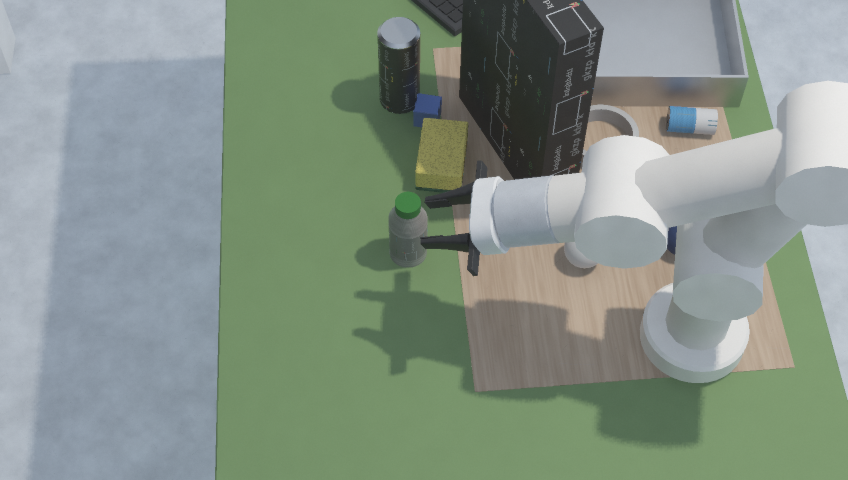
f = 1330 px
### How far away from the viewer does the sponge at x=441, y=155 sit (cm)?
It's 165 centimeters away.

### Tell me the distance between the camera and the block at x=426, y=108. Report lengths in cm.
Estimated at 170 centimeters.

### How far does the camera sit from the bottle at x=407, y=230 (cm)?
I'd estimate 154 centimeters.

